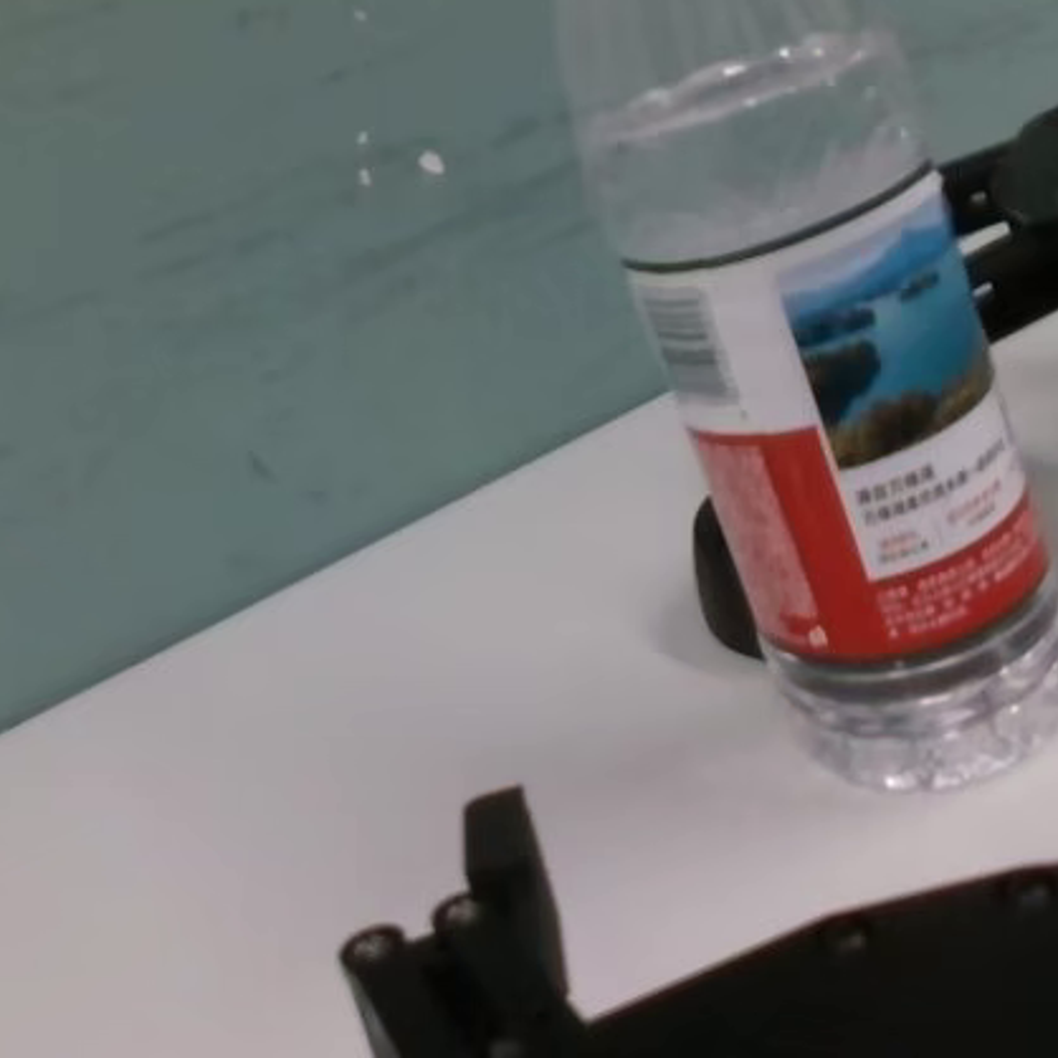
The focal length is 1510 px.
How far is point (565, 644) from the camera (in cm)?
44.7
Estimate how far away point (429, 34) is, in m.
0.555
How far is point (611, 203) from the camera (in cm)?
29.4
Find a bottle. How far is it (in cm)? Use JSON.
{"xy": [763, 178], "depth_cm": 27.2}
